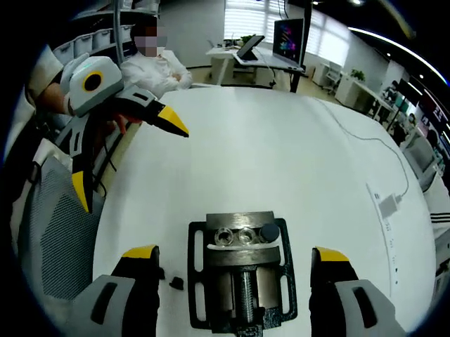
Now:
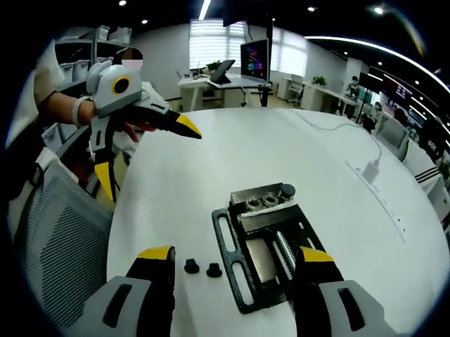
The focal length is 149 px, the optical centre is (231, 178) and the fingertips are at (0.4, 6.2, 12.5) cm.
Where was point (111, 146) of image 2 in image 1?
[93, 145]
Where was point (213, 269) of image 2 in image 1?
[177, 282]
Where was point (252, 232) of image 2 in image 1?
[216, 268]
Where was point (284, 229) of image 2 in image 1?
[254, 270]
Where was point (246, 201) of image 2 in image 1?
[219, 230]
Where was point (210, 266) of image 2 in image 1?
[175, 279]
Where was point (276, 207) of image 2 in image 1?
[251, 246]
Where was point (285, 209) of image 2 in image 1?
[262, 250]
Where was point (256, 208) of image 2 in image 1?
[227, 242]
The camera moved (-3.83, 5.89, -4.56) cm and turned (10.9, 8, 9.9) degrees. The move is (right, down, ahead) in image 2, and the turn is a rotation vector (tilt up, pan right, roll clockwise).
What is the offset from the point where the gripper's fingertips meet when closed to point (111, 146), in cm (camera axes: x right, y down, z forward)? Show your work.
Match in image 1: (93, 145)
Lens distortion: too large to triangulate
Depth ≈ 15.1 cm
Right of the camera ≈ -16.3 cm
Down from the camera ≈ -4.3 cm
Offset = (right, down, depth) - fingertips = (-16.3, -4.3, 15.1) - (0.4, 6.2, 12.5) = (-16.7, -10.5, 2.6) cm
Would the fingertips close on that exact spot? no
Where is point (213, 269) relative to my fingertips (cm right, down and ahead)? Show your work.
Match in image 1: (177, 282)
Lens distortion: too large to triangulate
Depth ≈ 14.8 cm
Right of the camera ≈ -2.1 cm
Down from the camera ≈ 10.6 cm
Offset = (right, down, depth) - fingertips = (-2.1, 10.6, 14.8) - (0.4, 6.2, 12.5) = (-2.5, 4.4, 2.3) cm
Would the fingertips close on that exact spot? no
